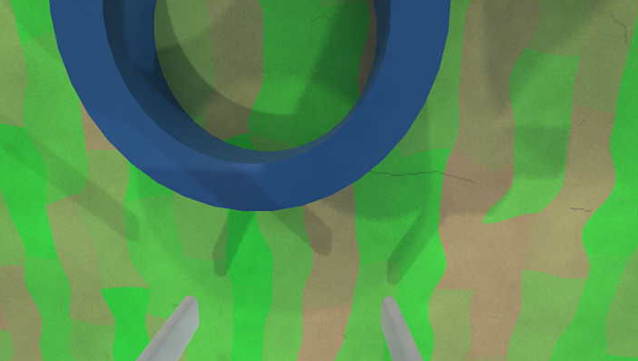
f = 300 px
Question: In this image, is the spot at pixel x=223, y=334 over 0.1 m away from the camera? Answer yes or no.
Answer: yes

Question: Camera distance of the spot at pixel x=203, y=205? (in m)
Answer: approx. 0.117 m

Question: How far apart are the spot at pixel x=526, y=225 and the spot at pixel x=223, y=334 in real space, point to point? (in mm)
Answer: approx. 131 mm

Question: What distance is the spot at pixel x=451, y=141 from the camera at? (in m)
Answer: approx. 0.107 m

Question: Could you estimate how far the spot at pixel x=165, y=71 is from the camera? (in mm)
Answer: approx. 105 mm

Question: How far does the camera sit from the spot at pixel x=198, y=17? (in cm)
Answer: approx. 10.0 cm

